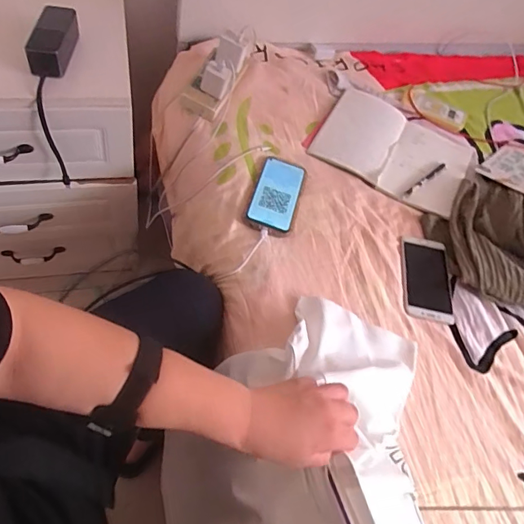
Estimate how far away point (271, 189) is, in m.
0.749
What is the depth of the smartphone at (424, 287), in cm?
71.2
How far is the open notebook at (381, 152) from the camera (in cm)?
85.4
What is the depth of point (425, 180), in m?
0.820
